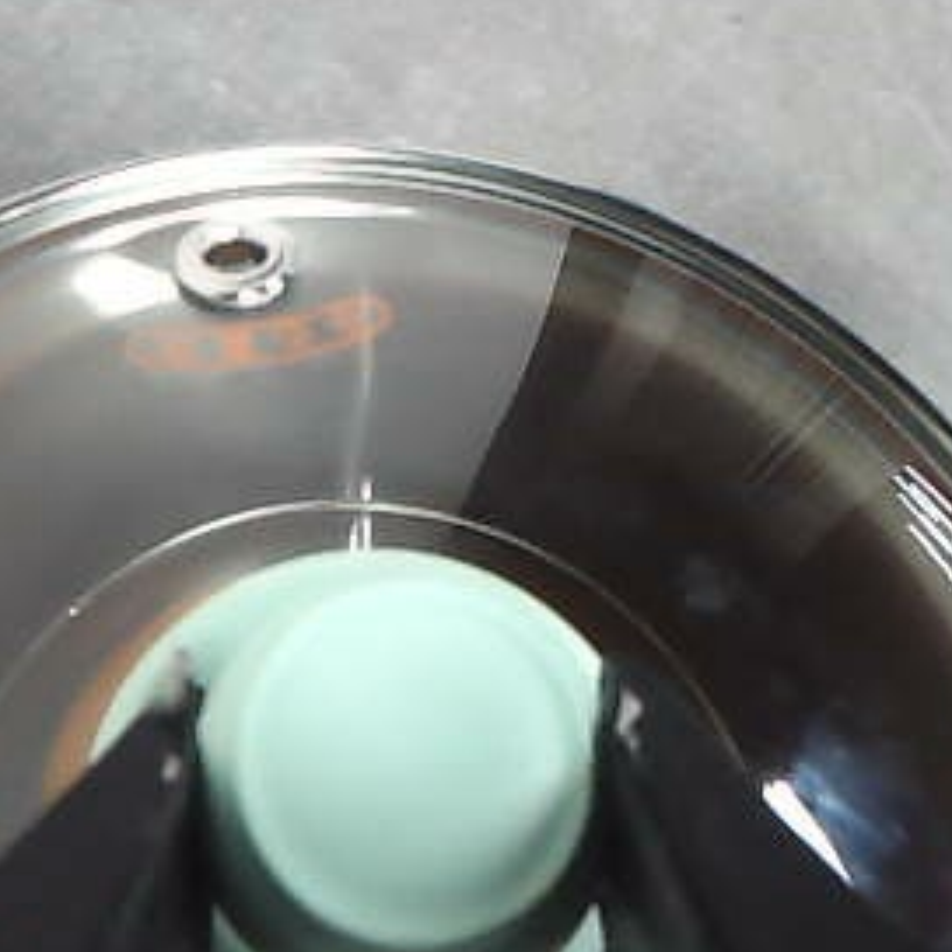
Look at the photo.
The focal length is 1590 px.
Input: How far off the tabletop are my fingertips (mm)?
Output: 176
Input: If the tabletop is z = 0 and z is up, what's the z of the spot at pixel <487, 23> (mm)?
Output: 0
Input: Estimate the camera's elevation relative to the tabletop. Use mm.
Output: 300
